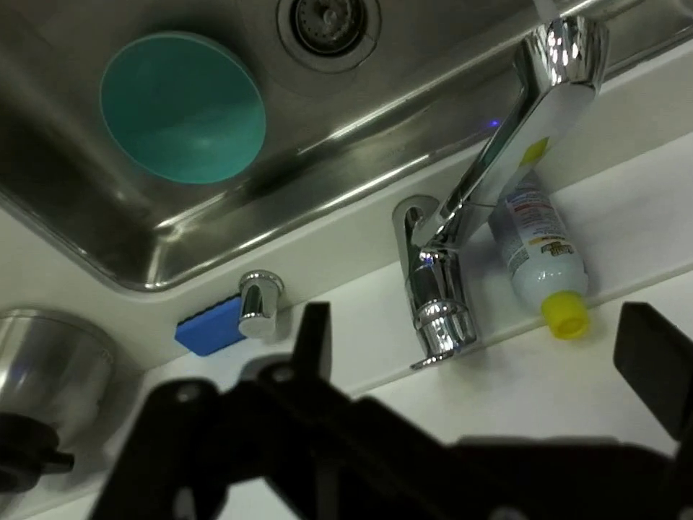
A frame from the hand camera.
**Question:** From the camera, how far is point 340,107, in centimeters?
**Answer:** 65.6 cm

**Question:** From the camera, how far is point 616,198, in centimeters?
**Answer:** 51.9 cm

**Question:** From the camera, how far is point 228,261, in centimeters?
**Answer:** 63.6 cm

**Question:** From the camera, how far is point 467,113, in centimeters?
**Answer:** 57.2 cm

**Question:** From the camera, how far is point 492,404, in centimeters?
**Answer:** 46.0 cm

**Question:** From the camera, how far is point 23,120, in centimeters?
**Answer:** 63.6 cm

